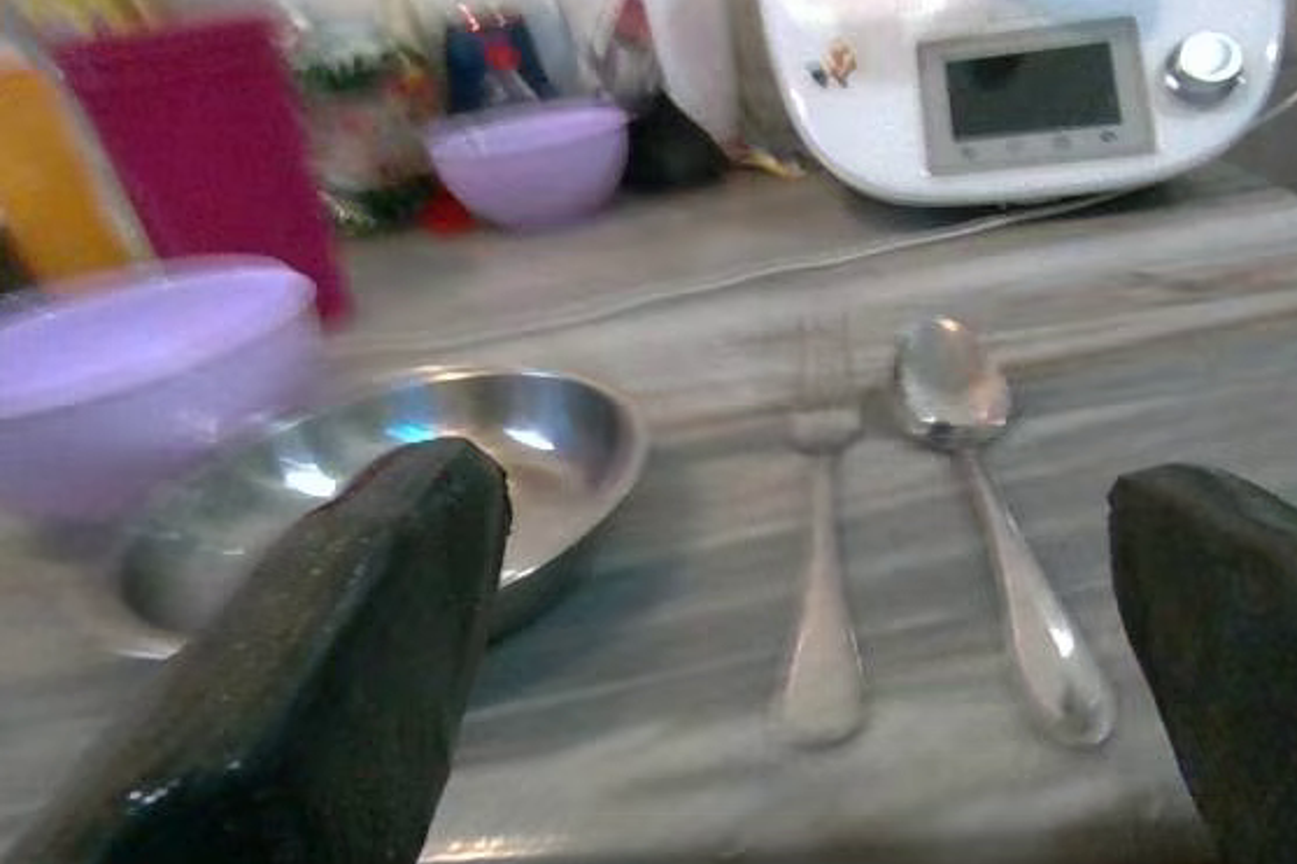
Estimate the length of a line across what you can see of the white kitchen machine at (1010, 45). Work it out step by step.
Physical size ≈ 28.3 cm
Opposite edges: (767, 45), (1281, 45)
Size in pixels = 1281 - 767 = 514 px
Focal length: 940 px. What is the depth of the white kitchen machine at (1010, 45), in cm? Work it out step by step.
Depth = focal length * physical size / size in pixels = 940 * 28.3 / 514 = 51.8 cm
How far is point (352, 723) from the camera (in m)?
0.065
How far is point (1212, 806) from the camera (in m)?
0.084
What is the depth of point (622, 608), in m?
0.265
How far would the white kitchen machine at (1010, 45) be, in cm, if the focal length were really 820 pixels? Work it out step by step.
Depth = focal length * physical size / size in pixels = 820 * 28.3 / 514 = 45.1 cm
